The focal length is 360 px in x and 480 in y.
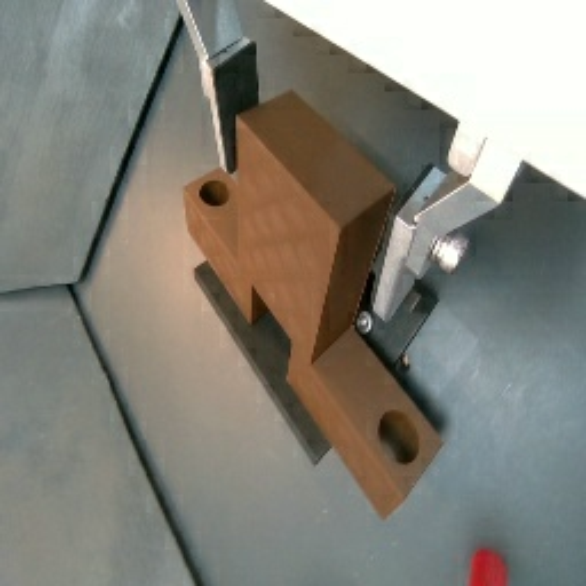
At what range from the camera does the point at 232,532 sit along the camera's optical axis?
260 millimetres

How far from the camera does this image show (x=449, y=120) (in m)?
0.19

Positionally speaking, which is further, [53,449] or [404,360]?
[53,449]

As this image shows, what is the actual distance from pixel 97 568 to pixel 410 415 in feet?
0.83

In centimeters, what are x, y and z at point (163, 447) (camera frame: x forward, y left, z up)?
(30.0, 10.4, -9.8)

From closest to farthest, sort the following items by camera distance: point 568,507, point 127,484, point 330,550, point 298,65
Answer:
point 568,507 → point 330,550 → point 298,65 → point 127,484

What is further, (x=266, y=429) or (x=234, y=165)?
(x=266, y=429)

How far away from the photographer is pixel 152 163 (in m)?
0.32

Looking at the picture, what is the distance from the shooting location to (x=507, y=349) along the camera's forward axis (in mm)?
174

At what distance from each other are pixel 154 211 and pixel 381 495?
0.25 meters

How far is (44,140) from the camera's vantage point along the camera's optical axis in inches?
12.57

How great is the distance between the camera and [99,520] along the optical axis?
282mm

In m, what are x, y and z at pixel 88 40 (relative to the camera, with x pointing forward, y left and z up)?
(0.296, 0.166, 0.158)

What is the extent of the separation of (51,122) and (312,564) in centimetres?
34.4

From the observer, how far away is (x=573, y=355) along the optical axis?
6.30 inches

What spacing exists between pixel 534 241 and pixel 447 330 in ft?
0.17

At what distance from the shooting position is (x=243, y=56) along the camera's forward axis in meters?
0.14

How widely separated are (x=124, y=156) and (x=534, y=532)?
37.2 centimetres

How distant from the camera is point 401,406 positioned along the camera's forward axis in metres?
0.17

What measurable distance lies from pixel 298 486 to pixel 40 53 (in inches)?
13.07

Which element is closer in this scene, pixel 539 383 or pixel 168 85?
pixel 539 383

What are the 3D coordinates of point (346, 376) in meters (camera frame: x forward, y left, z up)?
(0.173, -0.029, -0.031)

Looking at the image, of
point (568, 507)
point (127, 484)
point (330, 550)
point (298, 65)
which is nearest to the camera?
point (568, 507)
